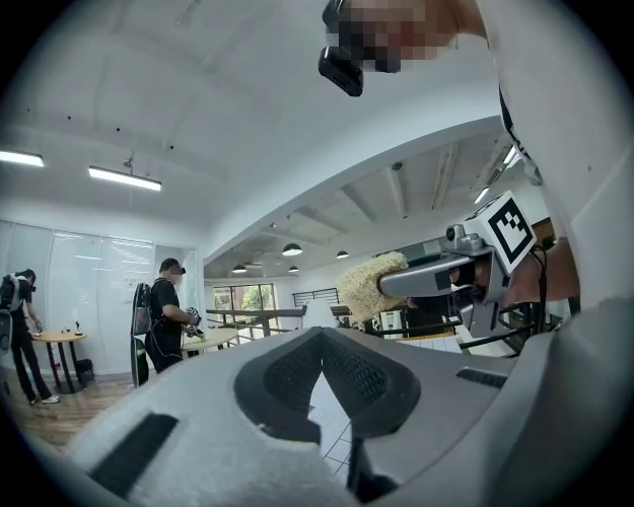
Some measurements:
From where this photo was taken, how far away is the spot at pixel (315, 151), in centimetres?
Roughly 151.5 cm.

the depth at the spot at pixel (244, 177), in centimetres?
Roughly 237.0 cm.

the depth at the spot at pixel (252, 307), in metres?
Roughly 6.657 m.

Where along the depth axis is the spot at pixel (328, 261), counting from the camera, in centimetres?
Roughly 768.8 cm.

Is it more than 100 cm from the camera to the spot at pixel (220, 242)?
Yep.

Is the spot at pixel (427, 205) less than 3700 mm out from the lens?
Nope.

